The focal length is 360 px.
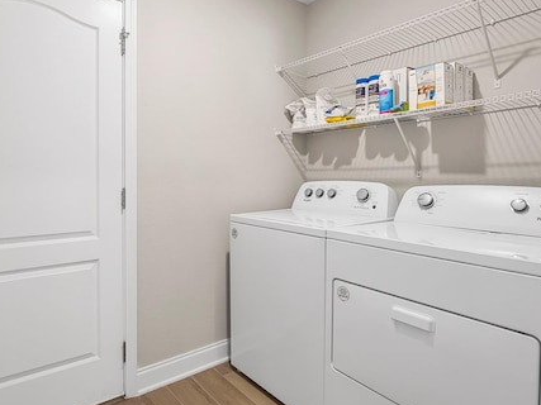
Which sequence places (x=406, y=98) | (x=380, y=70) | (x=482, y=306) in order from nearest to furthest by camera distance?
(x=482, y=306) → (x=406, y=98) → (x=380, y=70)

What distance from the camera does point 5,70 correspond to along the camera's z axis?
1317 millimetres

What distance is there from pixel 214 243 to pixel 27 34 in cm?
140

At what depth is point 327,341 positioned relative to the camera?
1.56 m

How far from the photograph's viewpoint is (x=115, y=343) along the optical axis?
173 cm

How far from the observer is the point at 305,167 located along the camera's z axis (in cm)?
262

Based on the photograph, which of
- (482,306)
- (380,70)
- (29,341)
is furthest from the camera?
(380,70)

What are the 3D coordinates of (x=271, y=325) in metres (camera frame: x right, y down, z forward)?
(-0.01, 0.61, 1.82)

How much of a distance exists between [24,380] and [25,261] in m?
0.52

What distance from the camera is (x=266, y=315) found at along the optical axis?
6.03 ft

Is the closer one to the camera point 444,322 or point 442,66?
point 444,322

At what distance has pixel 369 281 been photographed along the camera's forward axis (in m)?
1.39

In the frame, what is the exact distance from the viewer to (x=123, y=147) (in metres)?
1.68

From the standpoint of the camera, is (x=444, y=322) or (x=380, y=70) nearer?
(x=444, y=322)

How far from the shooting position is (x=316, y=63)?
2.48 m

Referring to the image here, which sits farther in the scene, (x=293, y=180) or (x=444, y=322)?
(x=293, y=180)

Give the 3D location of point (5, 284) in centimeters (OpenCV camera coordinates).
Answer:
(-112, 35, 139)

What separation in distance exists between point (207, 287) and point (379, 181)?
1.19 m

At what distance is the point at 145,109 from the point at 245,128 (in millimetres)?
677

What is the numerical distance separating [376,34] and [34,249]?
192 cm

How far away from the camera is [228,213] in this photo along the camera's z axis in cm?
217

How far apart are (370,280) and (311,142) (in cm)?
139

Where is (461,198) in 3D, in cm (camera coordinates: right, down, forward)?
(82, -3, 169)
